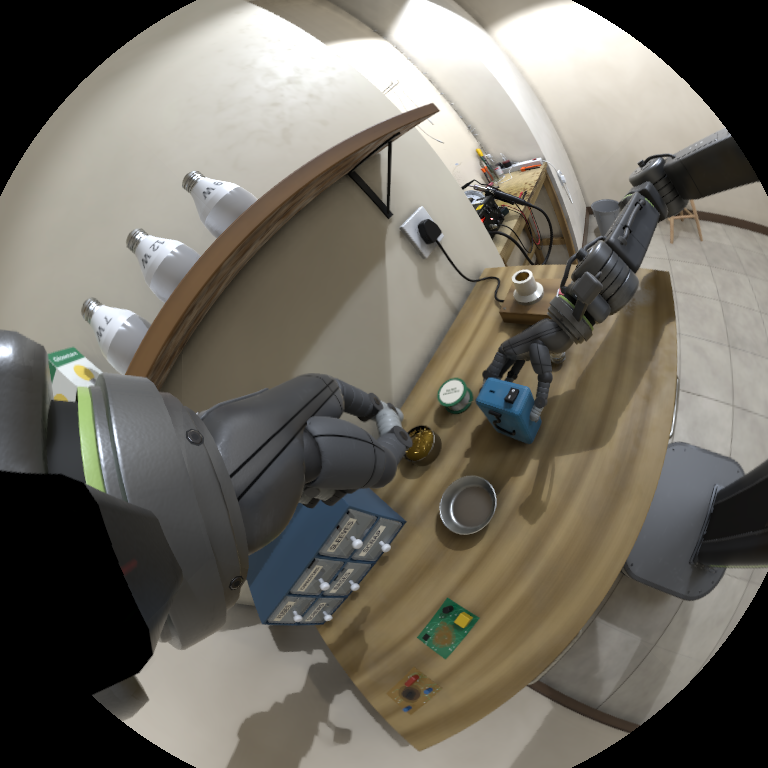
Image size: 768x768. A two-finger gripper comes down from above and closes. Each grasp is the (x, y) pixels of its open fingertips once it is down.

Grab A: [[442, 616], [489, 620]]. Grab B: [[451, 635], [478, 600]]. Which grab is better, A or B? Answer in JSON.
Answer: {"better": "B", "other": "blocked"}

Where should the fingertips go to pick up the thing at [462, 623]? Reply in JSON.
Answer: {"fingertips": [[455, 637], [475, 600]]}

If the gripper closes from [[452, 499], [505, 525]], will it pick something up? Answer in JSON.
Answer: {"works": false, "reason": "finger_hits_object"}

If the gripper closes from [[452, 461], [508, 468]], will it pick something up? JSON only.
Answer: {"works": false, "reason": "misses"}

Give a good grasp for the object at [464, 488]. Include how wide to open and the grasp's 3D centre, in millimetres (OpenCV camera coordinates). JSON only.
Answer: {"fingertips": [[453, 534], [500, 487]], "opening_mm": 90, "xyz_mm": [125, 171, 299]}

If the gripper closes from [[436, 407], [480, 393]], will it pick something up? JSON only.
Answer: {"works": true}

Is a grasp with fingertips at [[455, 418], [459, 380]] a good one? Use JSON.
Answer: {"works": true}

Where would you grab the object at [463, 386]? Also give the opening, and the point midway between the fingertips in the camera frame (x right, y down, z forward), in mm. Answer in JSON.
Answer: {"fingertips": [[441, 413], [473, 384]], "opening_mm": 73, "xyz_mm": [125, 25, 423]}

